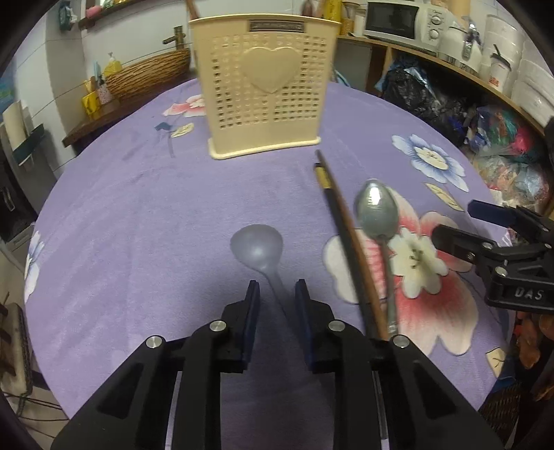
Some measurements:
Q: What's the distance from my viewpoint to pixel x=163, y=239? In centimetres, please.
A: Its depth is about 15.0 centimetres.
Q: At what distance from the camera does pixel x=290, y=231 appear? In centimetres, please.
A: 15.9 centimetres, roughly.
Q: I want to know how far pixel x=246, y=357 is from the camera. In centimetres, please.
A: Roughly 6.7 centimetres.
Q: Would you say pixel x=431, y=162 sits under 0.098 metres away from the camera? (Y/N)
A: N
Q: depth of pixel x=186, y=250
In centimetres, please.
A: 14.5 centimetres from the camera.
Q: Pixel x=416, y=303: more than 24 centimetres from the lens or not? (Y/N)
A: N
